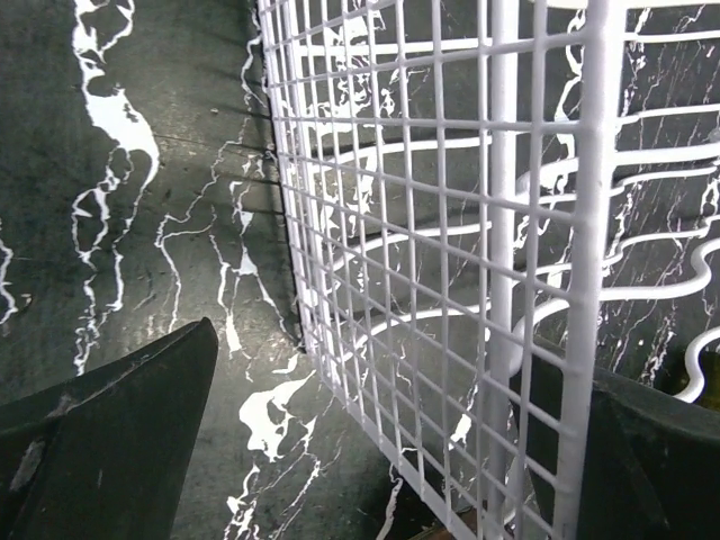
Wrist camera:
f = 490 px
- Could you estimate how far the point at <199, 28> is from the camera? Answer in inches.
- Its depth is about 6.9 in.
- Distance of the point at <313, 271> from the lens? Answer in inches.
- I'd estimate 7.9 in.
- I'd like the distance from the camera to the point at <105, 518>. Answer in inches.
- About 3.5 in.
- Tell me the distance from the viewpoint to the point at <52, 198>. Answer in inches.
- I'd say 6.6 in.
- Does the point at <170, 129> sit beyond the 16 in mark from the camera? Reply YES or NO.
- NO
